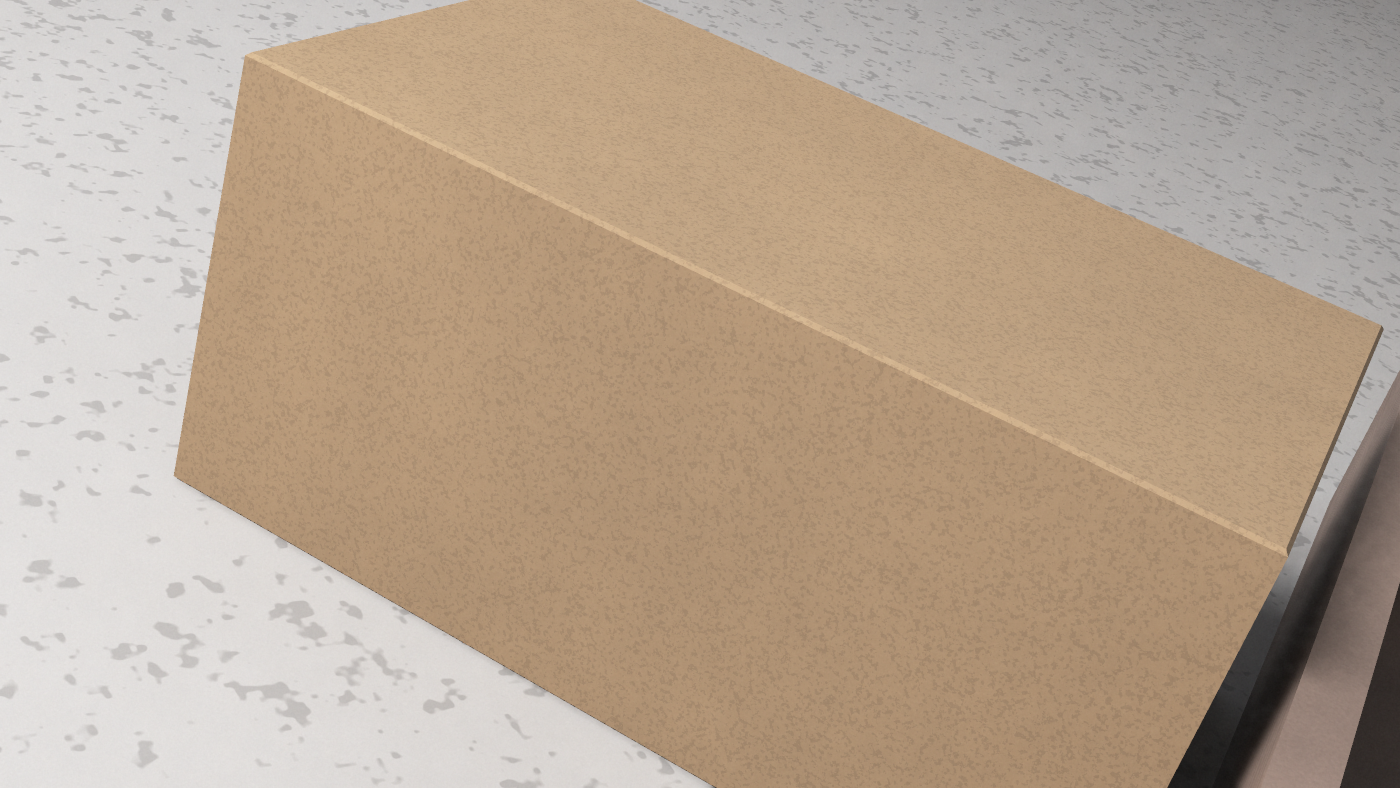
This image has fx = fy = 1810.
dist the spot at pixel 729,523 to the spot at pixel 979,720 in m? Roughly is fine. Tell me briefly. Around 0.06 meters, point to point.
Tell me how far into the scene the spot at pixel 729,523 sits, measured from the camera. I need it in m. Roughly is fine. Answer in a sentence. Its depth is about 0.33 meters.
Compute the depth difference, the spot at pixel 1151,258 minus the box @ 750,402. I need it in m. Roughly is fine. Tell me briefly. Around 0.07 meters, I think.
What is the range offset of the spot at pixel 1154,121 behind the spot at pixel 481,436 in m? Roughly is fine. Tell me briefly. Around 0.50 meters deeper.
